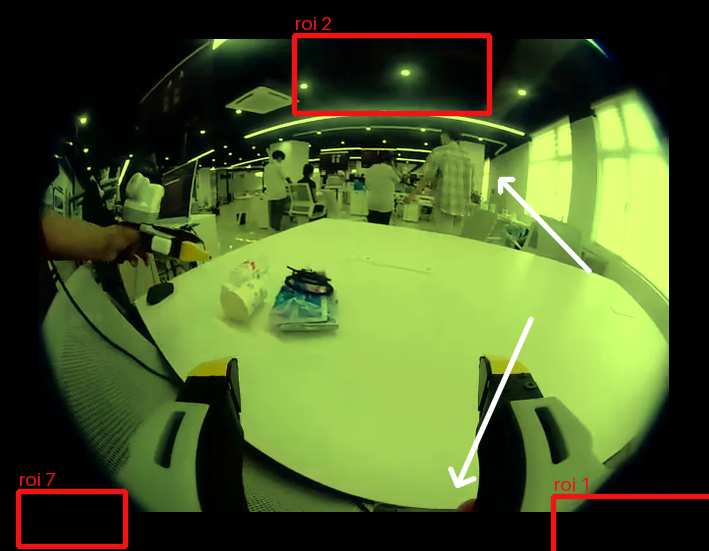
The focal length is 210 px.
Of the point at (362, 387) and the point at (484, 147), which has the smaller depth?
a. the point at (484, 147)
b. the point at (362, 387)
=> b. the point at (362, 387)
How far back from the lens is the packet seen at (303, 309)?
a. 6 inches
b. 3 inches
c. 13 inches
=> c. 13 inches
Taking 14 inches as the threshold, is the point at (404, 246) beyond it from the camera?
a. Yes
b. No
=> a. Yes
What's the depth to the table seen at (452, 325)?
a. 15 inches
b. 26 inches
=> a. 15 inches
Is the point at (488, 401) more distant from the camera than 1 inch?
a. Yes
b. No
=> a. Yes
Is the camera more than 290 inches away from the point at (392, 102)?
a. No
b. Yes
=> a. No
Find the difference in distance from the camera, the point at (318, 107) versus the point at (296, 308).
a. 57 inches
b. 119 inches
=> b. 119 inches
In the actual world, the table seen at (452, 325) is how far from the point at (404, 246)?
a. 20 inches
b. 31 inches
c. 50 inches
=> a. 20 inches
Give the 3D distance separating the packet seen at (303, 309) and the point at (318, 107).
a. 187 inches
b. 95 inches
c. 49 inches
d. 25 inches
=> a. 187 inches
